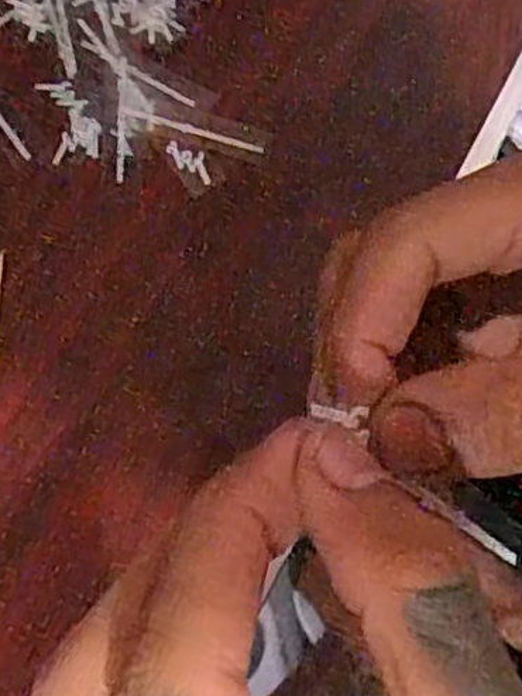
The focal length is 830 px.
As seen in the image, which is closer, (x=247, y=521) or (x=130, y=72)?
(x=247, y=521)

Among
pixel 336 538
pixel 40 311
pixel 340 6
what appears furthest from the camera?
pixel 340 6

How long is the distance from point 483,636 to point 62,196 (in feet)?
0.759

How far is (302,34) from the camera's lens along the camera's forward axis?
32.6 cm

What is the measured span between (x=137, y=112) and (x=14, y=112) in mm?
49

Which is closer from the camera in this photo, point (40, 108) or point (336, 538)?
point (336, 538)

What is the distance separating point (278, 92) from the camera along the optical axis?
0.316m

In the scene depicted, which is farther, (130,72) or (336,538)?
(130,72)

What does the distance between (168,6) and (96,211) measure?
0.096 meters

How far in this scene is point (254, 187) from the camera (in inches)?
12.01

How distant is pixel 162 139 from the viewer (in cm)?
31.3

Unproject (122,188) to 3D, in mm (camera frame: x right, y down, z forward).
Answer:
(-53, -60, 310)

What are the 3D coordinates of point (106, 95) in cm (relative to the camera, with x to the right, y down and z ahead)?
(-6.1, -10.0, 32.2)

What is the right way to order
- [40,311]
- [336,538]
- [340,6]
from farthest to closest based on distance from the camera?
[340,6] → [40,311] → [336,538]

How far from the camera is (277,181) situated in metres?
0.305

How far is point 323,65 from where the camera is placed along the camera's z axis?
0.322 meters

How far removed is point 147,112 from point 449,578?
235mm

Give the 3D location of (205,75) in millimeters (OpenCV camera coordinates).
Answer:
(-23, -109, 323)

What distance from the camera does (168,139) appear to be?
1.026 feet

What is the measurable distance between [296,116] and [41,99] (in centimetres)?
10.2

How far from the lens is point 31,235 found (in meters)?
0.305

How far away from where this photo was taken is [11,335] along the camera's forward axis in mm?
294
